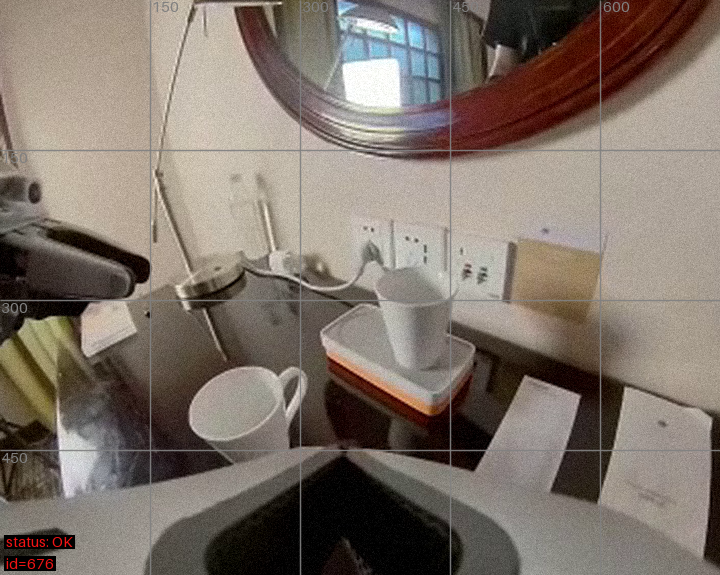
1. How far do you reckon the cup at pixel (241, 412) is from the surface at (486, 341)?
33.5 cm
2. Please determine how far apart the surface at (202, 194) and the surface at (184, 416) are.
90.8 cm
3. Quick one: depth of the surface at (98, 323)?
53.7 cm
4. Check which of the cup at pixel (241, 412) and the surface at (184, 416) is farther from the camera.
The surface at (184, 416)
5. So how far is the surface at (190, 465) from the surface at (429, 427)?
26.6 cm
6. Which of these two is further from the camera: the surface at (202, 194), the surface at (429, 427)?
The surface at (202, 194)
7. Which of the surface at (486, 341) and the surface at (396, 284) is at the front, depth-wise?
The surface at (396, 284)
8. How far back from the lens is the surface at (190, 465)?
28.1 cm
